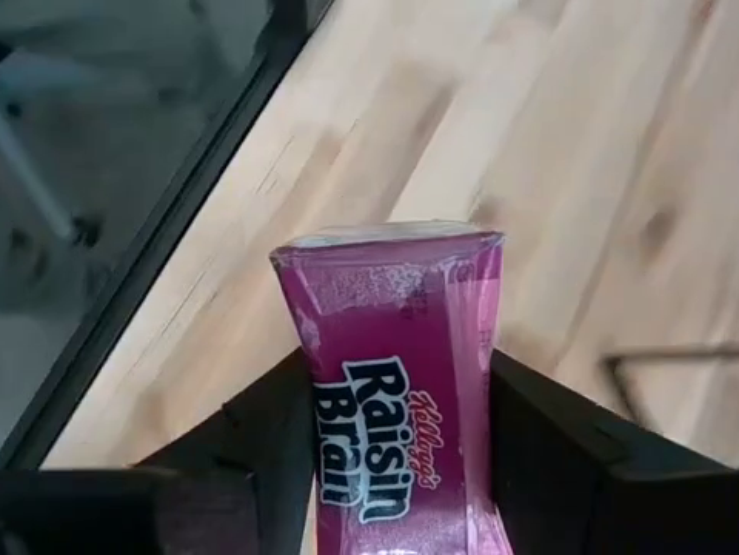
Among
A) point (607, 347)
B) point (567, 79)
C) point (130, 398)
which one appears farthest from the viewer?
point (567, 79)

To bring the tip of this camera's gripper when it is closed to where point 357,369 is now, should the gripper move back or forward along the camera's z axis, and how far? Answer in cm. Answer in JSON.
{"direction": "back", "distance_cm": 2.1}

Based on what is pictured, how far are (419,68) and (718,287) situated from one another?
235mm

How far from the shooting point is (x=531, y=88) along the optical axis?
328 mm

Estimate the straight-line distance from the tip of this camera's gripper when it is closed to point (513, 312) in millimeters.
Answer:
205

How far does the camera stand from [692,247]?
32.5cm

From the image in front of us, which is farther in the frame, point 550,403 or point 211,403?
point 211,403

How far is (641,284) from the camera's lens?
0.314 meters

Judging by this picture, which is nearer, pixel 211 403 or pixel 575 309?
pixel 211 403

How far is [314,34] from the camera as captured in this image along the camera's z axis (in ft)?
1.019

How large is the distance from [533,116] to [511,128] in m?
0.018

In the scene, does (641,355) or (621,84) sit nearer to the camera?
(641,355)

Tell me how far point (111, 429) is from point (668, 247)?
34.6 cm

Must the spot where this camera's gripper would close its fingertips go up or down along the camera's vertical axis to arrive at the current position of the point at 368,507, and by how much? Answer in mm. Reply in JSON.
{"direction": "down", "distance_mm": 22}

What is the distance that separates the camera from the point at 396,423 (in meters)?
0.088

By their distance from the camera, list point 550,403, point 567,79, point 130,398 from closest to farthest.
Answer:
point 550,403, point 130,398, point 567,79

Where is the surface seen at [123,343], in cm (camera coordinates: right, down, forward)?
(-13.2, 3.5, 26.3)

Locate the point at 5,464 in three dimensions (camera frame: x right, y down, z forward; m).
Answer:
(-0.184, 0.094, 0.243)

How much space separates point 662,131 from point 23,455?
425 millimetres

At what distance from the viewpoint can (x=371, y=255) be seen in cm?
9.0

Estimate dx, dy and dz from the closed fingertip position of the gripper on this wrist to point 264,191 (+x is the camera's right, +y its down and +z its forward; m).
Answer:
(-0.068, -0.068, 0.179)

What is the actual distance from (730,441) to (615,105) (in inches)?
8.72

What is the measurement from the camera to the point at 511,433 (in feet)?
0.274

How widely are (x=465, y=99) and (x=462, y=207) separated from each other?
7.2cm

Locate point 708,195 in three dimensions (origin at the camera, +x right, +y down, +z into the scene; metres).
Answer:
(0.223, -0.054, 0.334)

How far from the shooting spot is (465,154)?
312mm

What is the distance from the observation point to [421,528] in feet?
0.291
